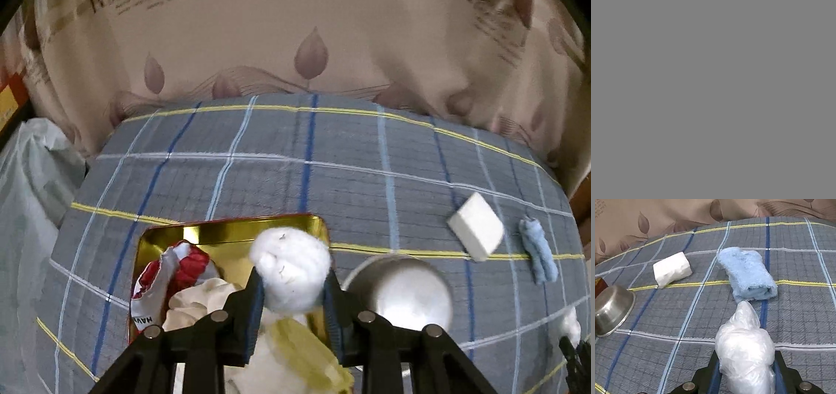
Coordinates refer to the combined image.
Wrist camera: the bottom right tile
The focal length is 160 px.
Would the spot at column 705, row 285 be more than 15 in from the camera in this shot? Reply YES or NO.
NO

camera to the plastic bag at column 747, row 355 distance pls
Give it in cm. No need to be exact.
9 cm

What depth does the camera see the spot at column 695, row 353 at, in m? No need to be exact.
0.18 m

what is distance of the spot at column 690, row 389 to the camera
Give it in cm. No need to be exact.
7 cm

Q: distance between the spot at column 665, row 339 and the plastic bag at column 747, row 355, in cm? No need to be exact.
15 cm

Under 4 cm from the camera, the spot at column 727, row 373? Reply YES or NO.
NO

